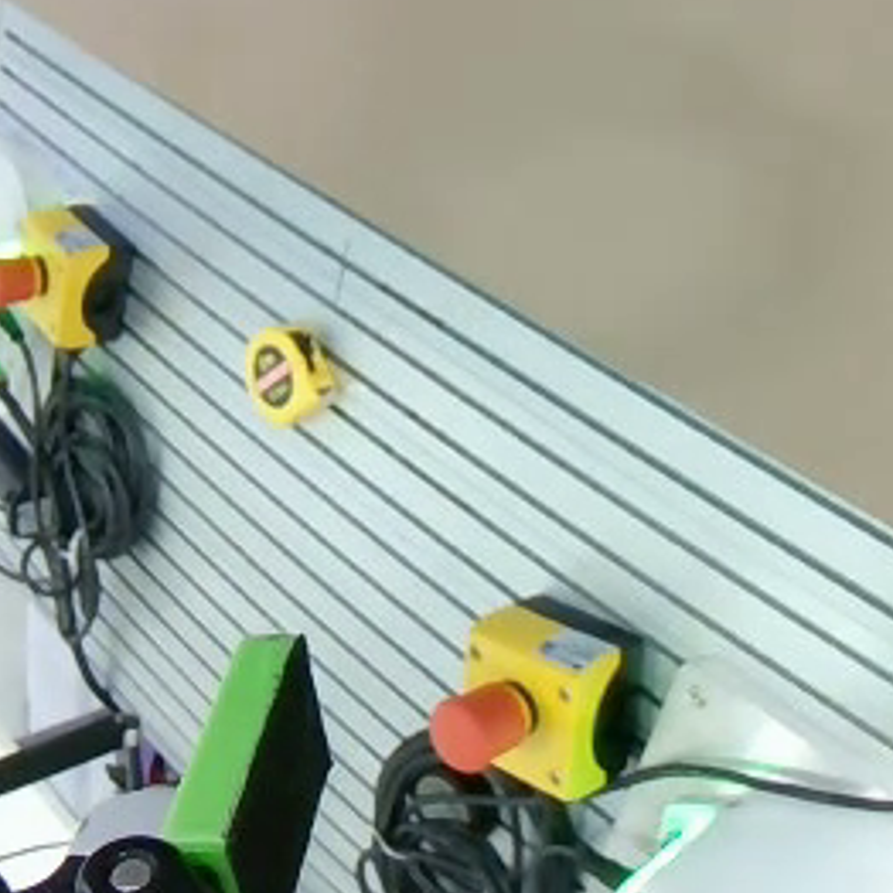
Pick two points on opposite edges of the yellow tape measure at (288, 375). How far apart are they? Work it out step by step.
Physical size ≈ 5.8 cm
Edges: (273, 328), (303, 418)
Size in the image = √((303 - 273)² + (418 - 328)²) = 95 px
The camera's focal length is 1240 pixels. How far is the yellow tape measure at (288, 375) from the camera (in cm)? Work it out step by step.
Depth = focal length · physical size / size in the image = 1240 · 5.8 / 95 = 75.7 cm
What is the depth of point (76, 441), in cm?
89.7
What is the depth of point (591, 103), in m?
0.420
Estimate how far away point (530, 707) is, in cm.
58.5
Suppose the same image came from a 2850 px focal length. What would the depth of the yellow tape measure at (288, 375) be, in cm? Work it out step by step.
Depth = focal length · physical size / size in the image = 2850 · 5.8 / 95 = 174.0 cm
